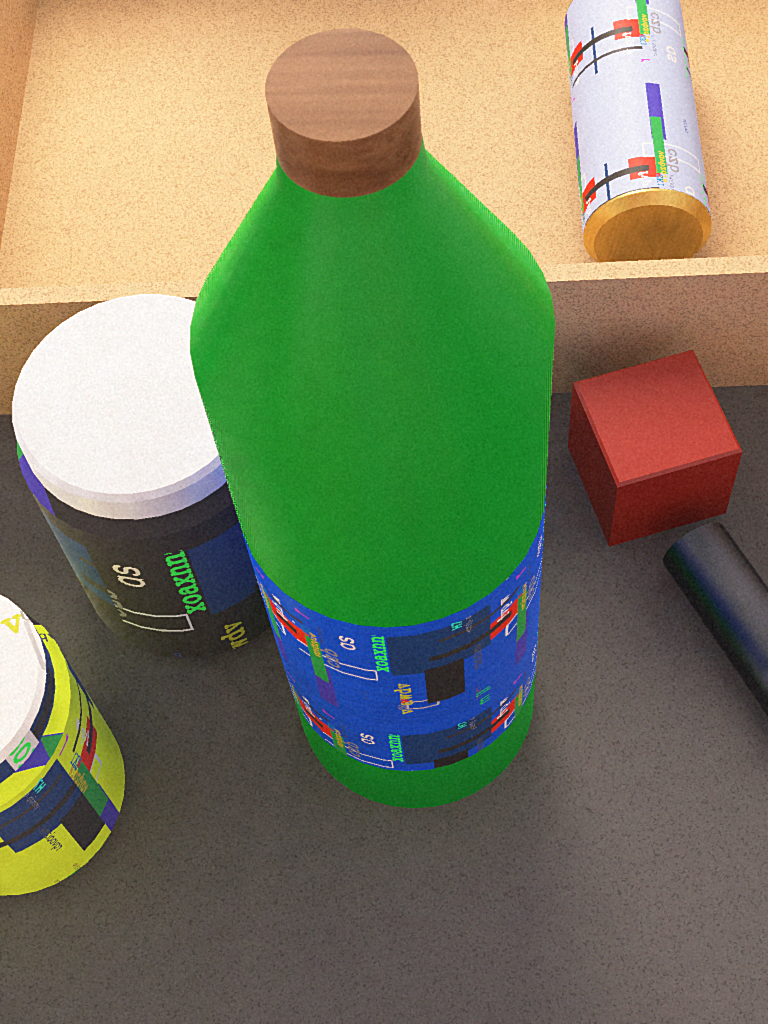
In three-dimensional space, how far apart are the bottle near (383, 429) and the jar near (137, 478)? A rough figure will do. Approx. 16 centimetres.
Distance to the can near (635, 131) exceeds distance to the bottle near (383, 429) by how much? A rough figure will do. Approx. 29 centimetres.
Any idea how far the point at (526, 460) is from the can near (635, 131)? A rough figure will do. Approx. 30 centimetres.
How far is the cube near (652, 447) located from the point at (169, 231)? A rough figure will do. Approx. 25 centimetres.
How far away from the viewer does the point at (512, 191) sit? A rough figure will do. Approx. 67 centimetres.
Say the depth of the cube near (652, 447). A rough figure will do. Approx. 55 centimetres.
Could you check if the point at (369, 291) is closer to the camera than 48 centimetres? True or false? True.
